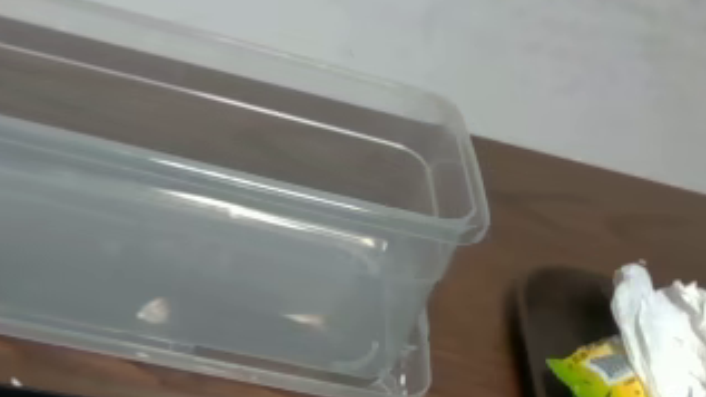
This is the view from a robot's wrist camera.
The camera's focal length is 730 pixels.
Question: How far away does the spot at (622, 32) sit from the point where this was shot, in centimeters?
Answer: 58.9

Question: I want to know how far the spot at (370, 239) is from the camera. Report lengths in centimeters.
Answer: 28.7

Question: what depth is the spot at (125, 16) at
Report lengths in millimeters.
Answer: 372

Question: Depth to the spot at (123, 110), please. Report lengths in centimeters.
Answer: 38.9

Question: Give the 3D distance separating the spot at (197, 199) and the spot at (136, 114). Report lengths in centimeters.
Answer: 13.8

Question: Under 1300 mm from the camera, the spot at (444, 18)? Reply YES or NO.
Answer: YES

